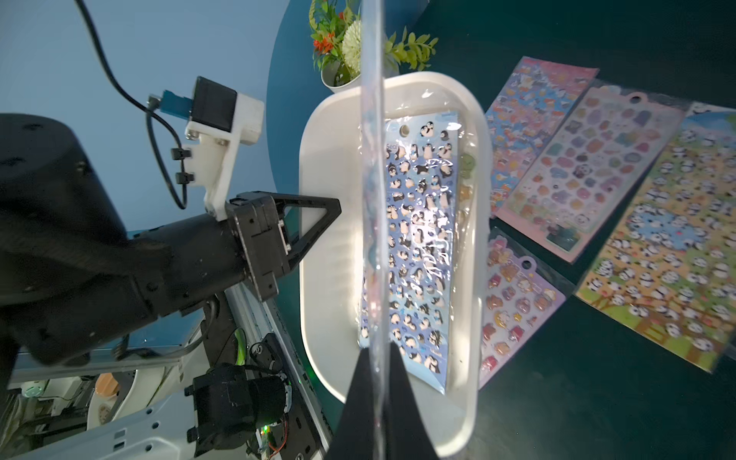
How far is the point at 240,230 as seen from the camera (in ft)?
0.562

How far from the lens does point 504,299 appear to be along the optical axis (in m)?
0.311

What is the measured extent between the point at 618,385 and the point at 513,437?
0.361ft

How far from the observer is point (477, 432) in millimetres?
287

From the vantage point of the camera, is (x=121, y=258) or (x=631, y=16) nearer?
(x=121, y=258)

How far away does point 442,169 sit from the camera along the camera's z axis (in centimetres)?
18.5

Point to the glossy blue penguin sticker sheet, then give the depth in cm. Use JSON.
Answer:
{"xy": [423, 239], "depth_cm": 20.2}

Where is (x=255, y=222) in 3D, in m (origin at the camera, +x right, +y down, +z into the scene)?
(-0.076, 0.002, 0.177)

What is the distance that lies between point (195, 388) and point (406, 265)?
0.331 metres

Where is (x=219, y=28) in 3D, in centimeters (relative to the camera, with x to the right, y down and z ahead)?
(-23.5, -28.1, 40.7)

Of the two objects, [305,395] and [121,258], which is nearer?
[121,258]

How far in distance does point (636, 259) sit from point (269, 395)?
1.626 ft

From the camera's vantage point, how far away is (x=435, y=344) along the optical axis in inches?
7.92

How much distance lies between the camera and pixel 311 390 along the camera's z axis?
16.59 inches

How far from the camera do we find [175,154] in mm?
172

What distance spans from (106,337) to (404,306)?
7.66 inches

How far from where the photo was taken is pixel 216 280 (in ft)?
0.596

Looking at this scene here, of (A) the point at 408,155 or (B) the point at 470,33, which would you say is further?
(B) the point at 470,33
